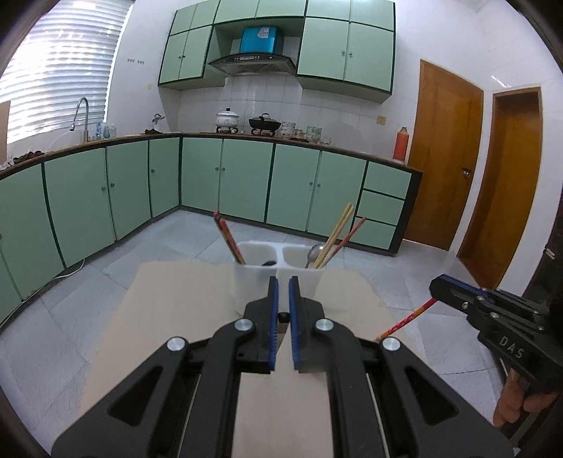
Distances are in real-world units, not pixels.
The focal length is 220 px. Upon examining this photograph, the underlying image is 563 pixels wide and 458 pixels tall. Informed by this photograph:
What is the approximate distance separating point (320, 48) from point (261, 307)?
6.416 ft

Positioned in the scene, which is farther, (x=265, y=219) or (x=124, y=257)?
(x=265, y=219)

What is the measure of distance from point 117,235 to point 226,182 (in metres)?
1.045

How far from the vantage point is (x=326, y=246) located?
14.14 inches

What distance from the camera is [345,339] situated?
70 millimetres

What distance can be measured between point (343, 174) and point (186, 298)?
147.5 cm

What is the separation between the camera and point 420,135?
5.645ft

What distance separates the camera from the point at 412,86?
5.027 feet

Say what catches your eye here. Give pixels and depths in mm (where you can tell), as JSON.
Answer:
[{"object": "white two-compartment utensil holder", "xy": [256, 278], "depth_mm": 332}, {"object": "white plastic two-cup holder", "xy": [277, 271]}, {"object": "matte beige worktop", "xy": [169, 317], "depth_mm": 334}]

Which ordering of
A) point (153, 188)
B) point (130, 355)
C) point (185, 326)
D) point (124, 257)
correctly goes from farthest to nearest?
point (153, 188) → point (124, 257) → point (185, 326) → point (130, 355)

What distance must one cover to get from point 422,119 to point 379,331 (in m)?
2.217

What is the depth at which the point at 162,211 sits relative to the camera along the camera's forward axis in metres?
1.801

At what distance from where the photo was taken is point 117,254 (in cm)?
120.4

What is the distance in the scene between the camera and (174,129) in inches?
89.04

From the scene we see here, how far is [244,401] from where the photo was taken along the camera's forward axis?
0.732ft

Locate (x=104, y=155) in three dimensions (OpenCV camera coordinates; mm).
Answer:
(-1164, -490, 987)

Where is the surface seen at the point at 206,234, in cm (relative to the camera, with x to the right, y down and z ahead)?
(-62.2, 2.7, 169.0)

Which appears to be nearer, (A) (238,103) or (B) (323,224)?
(B) (323,224)
